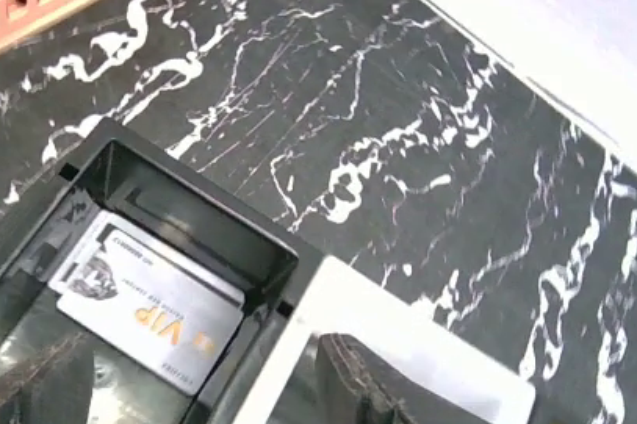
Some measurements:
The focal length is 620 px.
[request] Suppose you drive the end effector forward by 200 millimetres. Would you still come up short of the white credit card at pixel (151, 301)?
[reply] no
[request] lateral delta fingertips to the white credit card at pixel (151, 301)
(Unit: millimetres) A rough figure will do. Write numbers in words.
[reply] left thirty-six millimetres
